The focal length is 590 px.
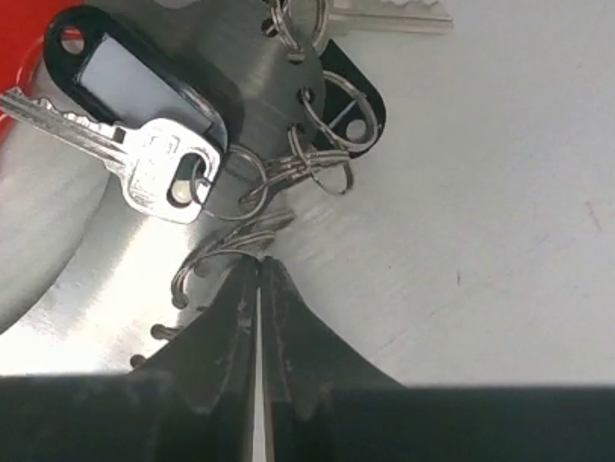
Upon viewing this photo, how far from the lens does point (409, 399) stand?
0.035 m

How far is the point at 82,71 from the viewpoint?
0.116 metres

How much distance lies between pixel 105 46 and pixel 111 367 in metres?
0.082

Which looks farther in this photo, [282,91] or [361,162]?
[361,162]

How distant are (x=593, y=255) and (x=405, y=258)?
0.063 meters

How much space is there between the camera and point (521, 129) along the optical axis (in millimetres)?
174

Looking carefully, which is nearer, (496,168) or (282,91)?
(282,91)

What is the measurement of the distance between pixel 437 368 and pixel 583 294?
0.174ft

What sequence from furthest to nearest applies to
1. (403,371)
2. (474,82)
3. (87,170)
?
1. (403,371)
2. (474,82)
3. (87,170)

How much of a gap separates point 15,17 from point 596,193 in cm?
16.7

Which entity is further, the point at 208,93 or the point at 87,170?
the point at 87,170

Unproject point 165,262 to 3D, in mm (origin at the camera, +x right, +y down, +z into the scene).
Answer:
(-34, 8, 140)

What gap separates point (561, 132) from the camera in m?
0.177

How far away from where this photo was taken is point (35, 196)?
14.6 centimetres

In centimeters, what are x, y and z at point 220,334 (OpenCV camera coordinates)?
(-1.4, 1.7, 9.6)

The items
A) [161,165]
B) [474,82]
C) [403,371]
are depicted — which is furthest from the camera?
[403,371]

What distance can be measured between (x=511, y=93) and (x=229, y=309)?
108 millimetres

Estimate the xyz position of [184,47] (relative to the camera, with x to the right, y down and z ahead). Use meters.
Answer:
(-0.027, -0.040, 0.126)

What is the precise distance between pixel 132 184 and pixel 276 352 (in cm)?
5.6

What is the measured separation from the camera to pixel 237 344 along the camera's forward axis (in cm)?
9.2

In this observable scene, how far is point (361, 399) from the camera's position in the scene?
3.4 cm

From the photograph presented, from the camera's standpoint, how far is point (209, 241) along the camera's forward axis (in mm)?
139

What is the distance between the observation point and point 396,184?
0.554 feet
